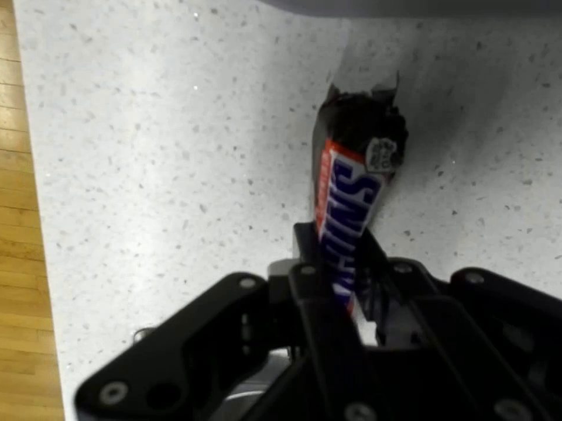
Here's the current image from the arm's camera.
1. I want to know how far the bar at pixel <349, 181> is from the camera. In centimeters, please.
Roughly 13.7 cm
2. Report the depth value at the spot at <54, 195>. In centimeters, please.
Roughly 18.3 cm
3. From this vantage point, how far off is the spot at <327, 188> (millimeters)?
Roughly 142 mm
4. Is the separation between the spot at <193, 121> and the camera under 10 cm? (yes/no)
No
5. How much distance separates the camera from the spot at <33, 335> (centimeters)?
Roughly 144.7 cm
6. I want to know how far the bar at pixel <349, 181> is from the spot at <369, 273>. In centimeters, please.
Roughly 3.2 cm
